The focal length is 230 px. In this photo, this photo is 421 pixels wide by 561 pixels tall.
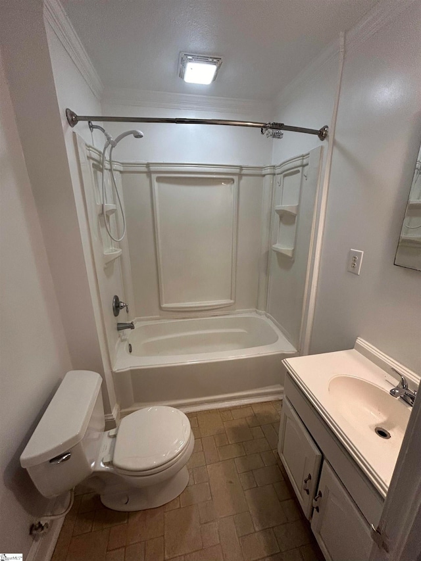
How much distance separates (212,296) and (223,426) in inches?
47.5

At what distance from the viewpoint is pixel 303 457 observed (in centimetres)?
106

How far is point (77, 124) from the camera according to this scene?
4.08 ft

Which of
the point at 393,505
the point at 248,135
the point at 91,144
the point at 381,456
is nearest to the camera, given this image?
the point at 393,505

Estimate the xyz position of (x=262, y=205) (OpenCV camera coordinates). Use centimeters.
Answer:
(51, -74, 230)

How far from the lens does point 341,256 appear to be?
1383 mm

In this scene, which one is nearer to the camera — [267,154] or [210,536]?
[210,536]

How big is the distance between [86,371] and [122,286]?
3.25 ft

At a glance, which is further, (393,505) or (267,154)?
(267,154)

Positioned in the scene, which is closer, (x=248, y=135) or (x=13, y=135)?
(x=13, y=135)

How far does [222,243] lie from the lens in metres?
2.35

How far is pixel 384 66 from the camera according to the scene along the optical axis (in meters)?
1.05

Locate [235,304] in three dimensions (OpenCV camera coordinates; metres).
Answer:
(0.27, 0.27, 2.55)

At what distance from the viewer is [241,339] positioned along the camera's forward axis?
249 centimetres

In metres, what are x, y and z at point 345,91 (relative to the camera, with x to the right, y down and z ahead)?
(0.73, -1.03, 1.26)

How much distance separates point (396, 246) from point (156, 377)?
5.42ft

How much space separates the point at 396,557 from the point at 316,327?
1.31 meters

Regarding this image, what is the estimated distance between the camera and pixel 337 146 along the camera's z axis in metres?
1.36

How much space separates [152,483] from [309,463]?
72 centimetres

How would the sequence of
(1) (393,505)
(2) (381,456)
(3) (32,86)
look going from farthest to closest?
1. (3) (32,86)
2. (2) (381,456)
3. (1) (393,505)

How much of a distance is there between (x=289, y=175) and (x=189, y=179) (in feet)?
2.86

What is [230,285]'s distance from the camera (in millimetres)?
2484

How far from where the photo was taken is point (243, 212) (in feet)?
7.54
